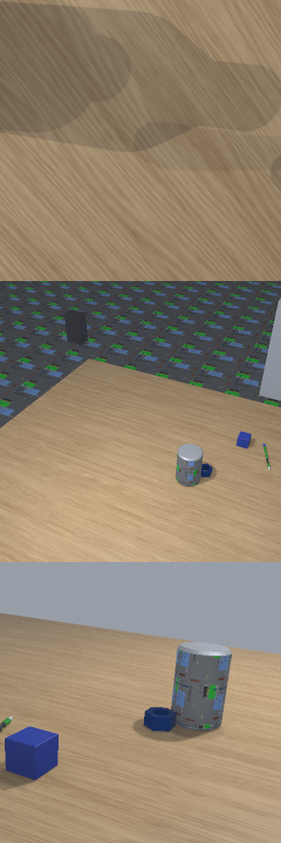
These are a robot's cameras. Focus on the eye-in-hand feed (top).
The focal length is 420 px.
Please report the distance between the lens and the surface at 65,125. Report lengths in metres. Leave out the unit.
0.236

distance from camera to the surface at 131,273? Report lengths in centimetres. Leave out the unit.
26.8

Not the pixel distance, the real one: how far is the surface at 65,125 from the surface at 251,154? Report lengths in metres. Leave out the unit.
0.109

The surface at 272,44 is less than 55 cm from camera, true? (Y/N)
Y

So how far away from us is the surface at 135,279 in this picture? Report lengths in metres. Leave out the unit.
0.270

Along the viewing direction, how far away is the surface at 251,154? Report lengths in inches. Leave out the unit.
10.1

